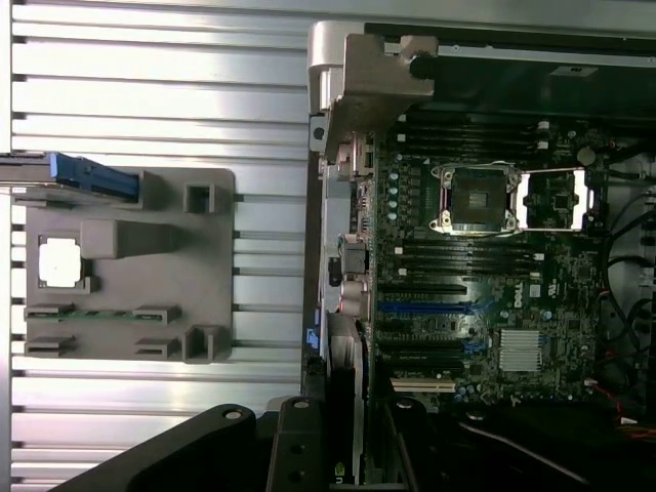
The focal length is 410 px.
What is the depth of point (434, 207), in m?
0.424
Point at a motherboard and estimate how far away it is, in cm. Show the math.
Position in the image: (482, 209)
Endpoints: (470, 400), (488, 117)
Size in pixels = √((488 - 470)² + (400 - 117)²) = 284 px
Actual size ≈ 30.2 cm
Depth = focal length × actual size / size in pixels = 410 × 30.2 / 284 = 43.6 cm
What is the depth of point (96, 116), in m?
0.432
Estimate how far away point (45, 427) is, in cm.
44.2
